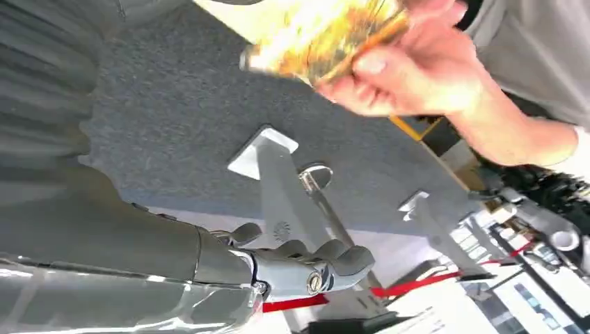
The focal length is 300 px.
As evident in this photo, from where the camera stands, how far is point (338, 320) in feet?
3.335

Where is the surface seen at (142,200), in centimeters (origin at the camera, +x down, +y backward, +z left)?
(15.7, -149.6, 76.5)

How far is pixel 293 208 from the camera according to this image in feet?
4.306

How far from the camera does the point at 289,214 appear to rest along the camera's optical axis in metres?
1.315

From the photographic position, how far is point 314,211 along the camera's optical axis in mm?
1374

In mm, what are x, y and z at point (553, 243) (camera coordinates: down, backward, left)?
(310, -1249, -1081)

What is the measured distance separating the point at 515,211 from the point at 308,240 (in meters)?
0.978

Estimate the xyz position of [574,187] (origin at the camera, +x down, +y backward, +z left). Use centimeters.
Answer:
(8.6, -140.1, -131.0)

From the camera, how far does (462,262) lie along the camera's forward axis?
2.644 meters

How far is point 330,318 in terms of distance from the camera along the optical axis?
1.051 meters

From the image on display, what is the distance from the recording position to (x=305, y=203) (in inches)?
54.57

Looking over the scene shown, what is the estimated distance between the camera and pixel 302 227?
124.5 cm

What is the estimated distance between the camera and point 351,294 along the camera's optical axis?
1.058 m
